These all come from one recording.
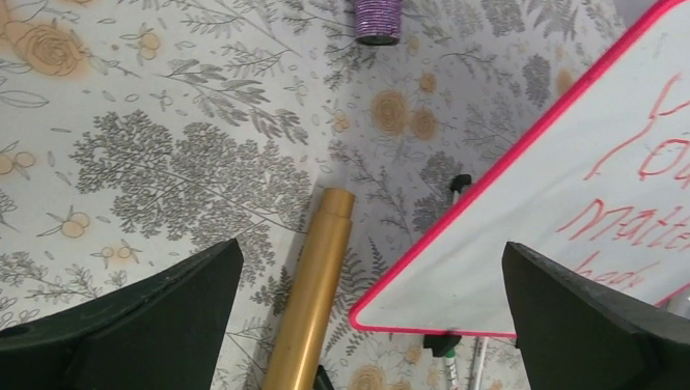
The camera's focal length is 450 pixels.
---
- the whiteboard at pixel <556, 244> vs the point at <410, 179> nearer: the whiteboard at pixel <556, 244>
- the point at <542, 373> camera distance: 0.11 m
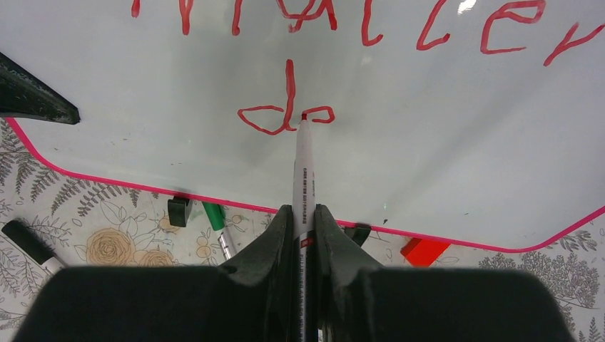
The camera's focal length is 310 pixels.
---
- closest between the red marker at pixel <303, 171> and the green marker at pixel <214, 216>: the red marker
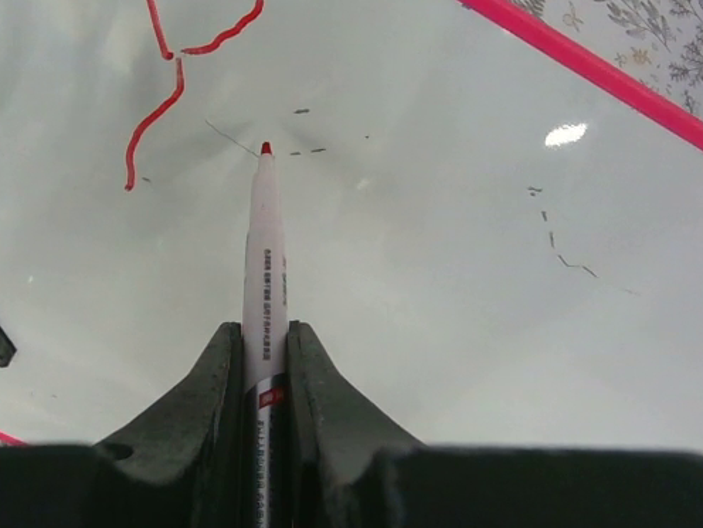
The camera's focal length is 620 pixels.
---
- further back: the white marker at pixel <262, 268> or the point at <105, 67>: the point at <105, 67>
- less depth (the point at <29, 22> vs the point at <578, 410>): the point at <29, 22>
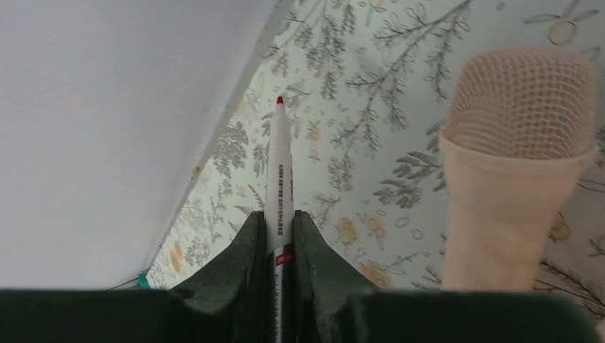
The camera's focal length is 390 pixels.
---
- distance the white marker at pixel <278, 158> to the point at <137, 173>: 0.31 m
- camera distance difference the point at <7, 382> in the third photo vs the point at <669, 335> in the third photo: 0.04 m
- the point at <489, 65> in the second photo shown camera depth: 0.15 m
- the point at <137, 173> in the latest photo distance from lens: 0.41 m
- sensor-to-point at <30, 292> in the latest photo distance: 0.03 m
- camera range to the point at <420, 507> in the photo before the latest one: 0.03 m
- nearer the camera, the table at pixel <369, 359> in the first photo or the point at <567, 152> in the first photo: the point at <567, 152> in the first photo
